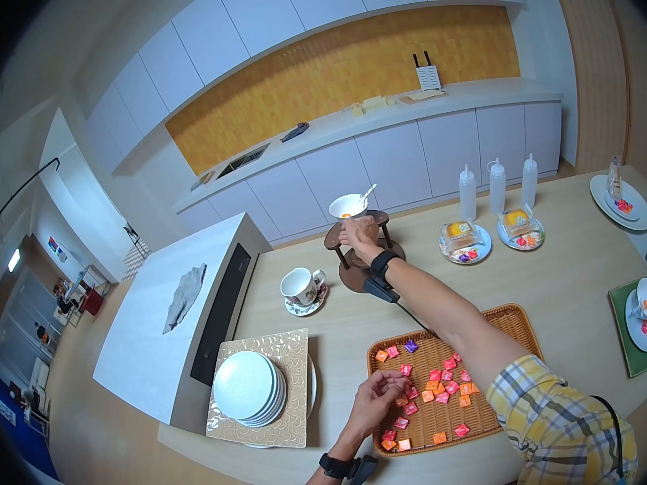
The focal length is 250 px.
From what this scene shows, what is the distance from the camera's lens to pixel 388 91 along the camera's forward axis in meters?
1.834

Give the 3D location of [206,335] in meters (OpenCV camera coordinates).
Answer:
(-0.331, 0.258, 0.610)

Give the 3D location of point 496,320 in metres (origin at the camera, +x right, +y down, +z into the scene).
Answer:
(0.373, 0.170, 0.426)

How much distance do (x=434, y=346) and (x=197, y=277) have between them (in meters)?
0.719

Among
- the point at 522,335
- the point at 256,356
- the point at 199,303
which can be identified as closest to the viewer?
the point at 522,335

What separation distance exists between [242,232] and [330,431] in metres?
0.726

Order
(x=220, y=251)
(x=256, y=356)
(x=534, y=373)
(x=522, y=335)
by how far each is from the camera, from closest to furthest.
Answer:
(x=534, y=373) → (x=522, y=335) → (x=256, y=356) → (x=220, y=251)

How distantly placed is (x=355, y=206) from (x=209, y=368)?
0.604m

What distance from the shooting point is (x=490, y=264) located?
536 mm

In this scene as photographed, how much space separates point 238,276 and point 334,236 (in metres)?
0.382

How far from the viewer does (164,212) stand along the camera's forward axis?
256.0 cm

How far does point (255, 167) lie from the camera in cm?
192.7

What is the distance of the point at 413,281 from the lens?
1.154 feet

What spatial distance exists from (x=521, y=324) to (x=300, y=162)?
1.741 metres

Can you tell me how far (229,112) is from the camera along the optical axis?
2.097 m

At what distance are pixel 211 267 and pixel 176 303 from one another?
0.173 meters

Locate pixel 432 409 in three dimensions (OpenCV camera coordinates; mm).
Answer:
(204, 320, 363)

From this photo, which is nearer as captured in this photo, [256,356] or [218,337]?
[256,356]

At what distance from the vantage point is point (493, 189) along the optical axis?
1.899 ft

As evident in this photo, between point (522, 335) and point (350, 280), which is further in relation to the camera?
point (350, 280)

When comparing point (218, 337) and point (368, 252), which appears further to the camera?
point (218, 337)

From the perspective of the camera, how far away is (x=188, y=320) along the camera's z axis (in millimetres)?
616

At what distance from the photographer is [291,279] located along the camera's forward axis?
0.672m
